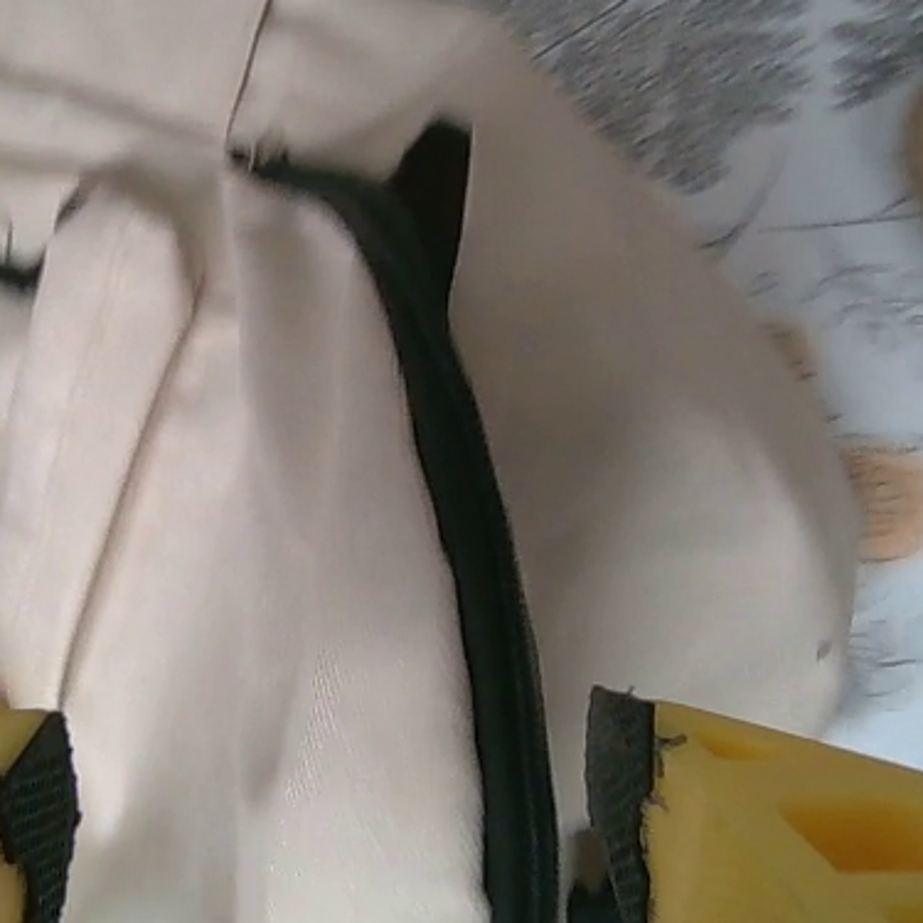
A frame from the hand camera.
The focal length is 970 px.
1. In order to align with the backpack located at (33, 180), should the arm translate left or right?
Left.
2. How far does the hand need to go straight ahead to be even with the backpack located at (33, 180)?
0.234 m.
